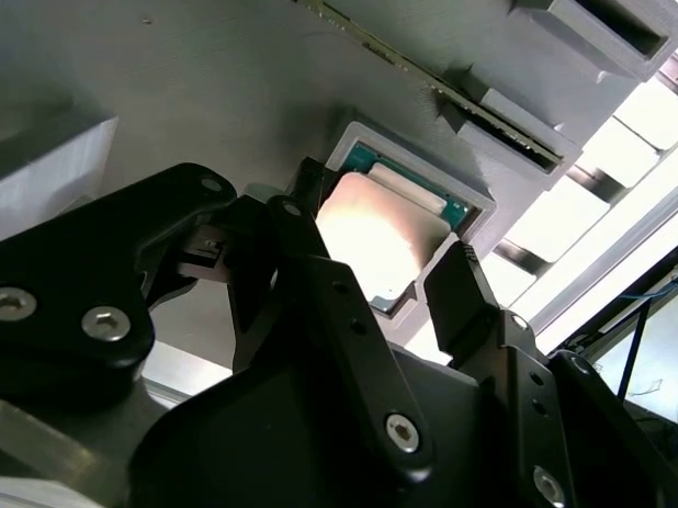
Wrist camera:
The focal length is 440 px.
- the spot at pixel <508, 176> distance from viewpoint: 6.0 in
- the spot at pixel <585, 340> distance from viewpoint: 45.3 in
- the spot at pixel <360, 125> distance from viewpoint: 5.2 in
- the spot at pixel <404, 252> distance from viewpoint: 6.0 in
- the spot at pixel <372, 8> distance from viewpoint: 4.9 in
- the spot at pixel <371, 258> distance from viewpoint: 6.1 in
